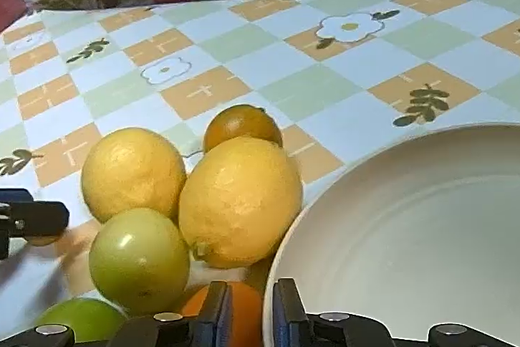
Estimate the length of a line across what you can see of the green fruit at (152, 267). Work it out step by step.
True span ≈ 4.8 cm
Edges: (97, 233), (185, 288)
Span in pixels = sqrt((185 - 97)^2 + (288 - 233)^2) = 104 px
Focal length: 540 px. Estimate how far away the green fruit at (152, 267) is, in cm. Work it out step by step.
Distance from the camera = focal length * true span / span in pixels = 540 * 4.8 / 104 = 24.9 cm
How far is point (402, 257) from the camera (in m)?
0.238
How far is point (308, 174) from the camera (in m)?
0.304
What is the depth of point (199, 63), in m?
0.436
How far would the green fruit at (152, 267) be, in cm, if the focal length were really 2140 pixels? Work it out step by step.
Distance from the camera = focal length * true span / span in pixels = 2140 * 4.8 / 104 = 98.8 cm
